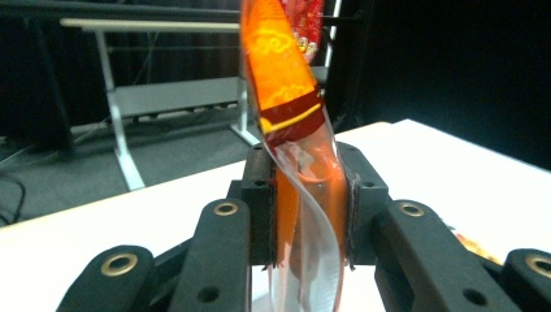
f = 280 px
depth from camera for the bag at (293, 98)
Roughly 3 inches from the viewpoint.
depth from camera for point (17, 26)
Roughly 44 inches from the viewpoint.
depth from camera for point (280, 212)
Roughly 3 inches from the viewpoint.
